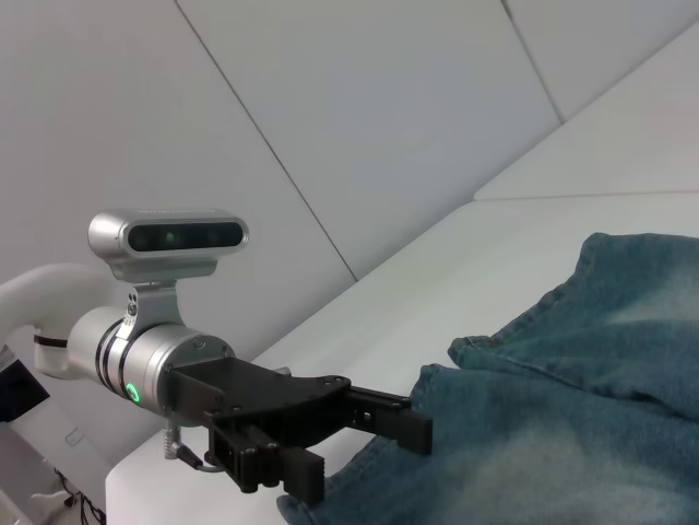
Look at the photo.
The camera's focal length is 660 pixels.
(1) how far apart the shorts near 569,404 and pixel 109,406
Solution: Roughly 59.3 centimeters.
(2) What distance separates pixel 194,340 from the camera?
Solution: Roughly 40.8 centimeters.
(3) Estimate the camera's range to pixel 623,102.
Solution: Roughly 89.6 centimeters.
(4) Say the depth of the shorts near 569,404.
Solution: Roughly 38.2 centimeters.
